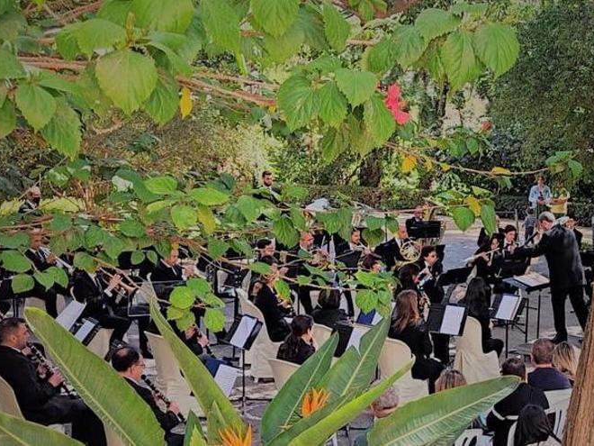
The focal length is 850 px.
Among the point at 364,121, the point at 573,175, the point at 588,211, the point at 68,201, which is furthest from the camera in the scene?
the point at 588,211

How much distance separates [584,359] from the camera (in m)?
3.58

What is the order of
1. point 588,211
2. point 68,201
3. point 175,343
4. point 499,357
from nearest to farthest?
1. point 175,343
2. point 68,201
3. point 499,357
4. point 588,211

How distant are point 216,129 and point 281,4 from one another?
17.4 meters

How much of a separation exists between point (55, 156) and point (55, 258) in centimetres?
174

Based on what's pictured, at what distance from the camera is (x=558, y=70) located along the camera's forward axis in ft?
49.6

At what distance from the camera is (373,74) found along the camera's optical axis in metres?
2.01

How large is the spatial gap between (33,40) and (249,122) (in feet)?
6.02

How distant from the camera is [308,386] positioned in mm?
1965

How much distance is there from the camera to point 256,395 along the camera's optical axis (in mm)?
9047

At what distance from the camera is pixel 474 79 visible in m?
1.99

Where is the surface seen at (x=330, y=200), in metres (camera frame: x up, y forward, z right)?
(0.13, 4.98, 0.20)

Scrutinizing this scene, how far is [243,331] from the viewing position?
7983mm

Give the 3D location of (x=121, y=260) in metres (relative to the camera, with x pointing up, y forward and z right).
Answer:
(-0.44, 9.91, -2.03)

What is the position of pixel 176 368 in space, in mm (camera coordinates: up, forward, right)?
(-1367, 8038, -1125)

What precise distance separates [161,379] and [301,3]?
6.50m

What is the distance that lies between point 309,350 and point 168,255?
3623 mm

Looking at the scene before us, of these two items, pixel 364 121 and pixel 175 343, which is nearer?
pixel 175 343

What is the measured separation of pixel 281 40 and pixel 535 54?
1430cm

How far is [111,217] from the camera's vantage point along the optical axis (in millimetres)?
4313

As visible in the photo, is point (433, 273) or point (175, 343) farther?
point (433, 273)

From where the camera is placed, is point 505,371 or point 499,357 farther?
point 499,357

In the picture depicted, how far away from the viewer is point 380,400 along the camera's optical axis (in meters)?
5.80
